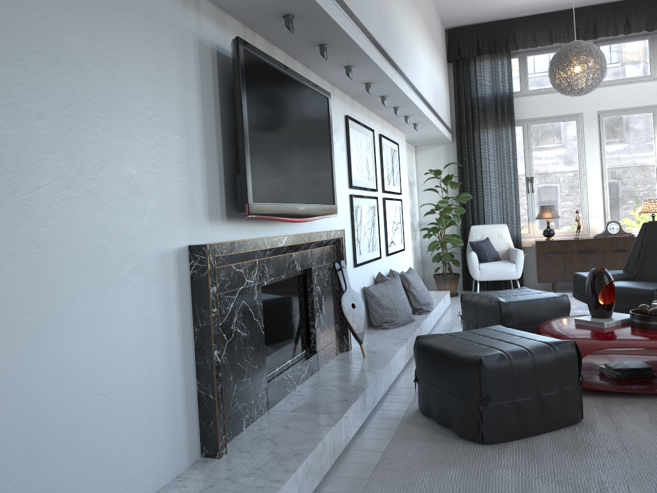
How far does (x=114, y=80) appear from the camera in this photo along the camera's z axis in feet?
5.63

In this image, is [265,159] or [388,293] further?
[388,293]

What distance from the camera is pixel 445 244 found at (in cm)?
670

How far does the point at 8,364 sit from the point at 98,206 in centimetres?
49

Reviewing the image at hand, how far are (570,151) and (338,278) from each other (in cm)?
455

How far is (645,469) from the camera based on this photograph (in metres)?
2.07

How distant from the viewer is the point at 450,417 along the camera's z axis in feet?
8.29

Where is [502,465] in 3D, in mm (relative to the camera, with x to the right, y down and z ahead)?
(662, 919, 2160)

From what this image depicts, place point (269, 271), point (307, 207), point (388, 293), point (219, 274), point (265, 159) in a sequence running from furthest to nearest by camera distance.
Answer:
point (388, 293) → point (307, 207) → point (269, 271) → point (265, 159) → point (219, 274)

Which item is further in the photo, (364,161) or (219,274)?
(364,161)

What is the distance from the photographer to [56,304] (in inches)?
57.3

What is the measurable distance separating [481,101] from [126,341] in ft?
20.2

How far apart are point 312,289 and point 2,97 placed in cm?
204

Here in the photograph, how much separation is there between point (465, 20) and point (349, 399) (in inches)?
221

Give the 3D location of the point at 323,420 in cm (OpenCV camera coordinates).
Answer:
(-2, 81, 236)

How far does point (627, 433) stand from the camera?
2397 mm

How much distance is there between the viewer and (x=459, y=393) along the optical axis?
8.05 ft

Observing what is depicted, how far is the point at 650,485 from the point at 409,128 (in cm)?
439

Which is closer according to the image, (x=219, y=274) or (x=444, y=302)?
(x=219, y=274)

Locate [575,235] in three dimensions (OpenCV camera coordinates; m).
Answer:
(2.96, 0.15, 6.82)

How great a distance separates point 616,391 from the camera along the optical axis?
282 centimetres

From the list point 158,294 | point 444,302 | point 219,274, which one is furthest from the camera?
point 444,302

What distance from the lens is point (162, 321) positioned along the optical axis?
187 cm
